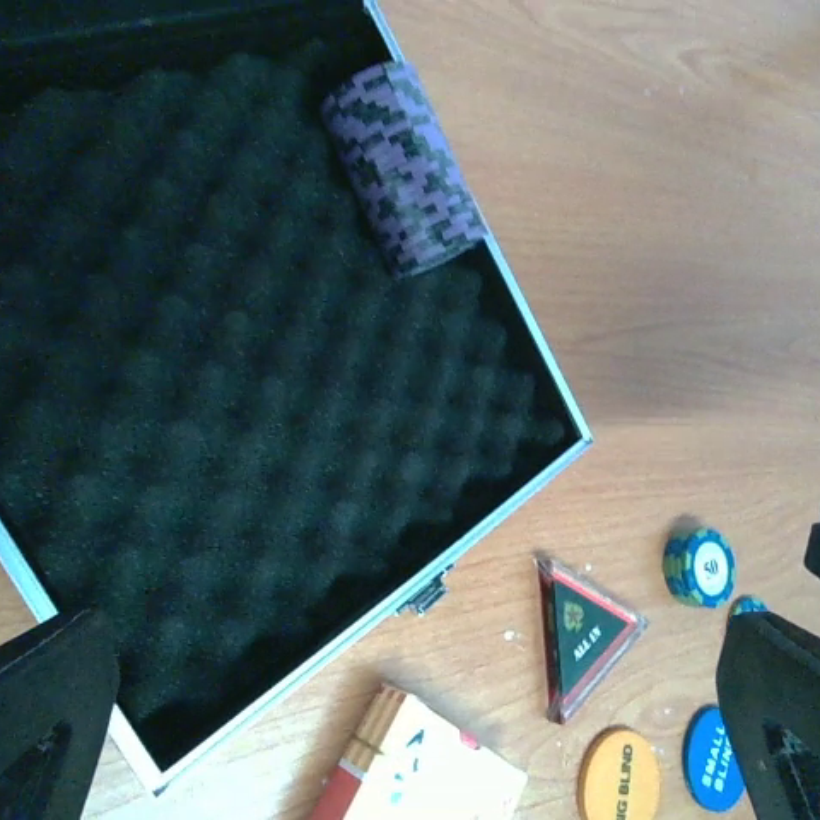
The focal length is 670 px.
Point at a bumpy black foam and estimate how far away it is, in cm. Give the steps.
Pixel: (226, 431)
Endpoints: (57, 90), (378, 598)
Size in the image = sqrt((378 - 57)^2 + (598 - 90)^2) = 601 px
Real size ≈ 19.3 cm
Distance from the camera = focal length * real size / size in the image = 670 * 19.3 / 601 = 21.5 cm
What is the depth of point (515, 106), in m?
0.338
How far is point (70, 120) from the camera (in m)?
0.207
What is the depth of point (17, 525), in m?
0.182
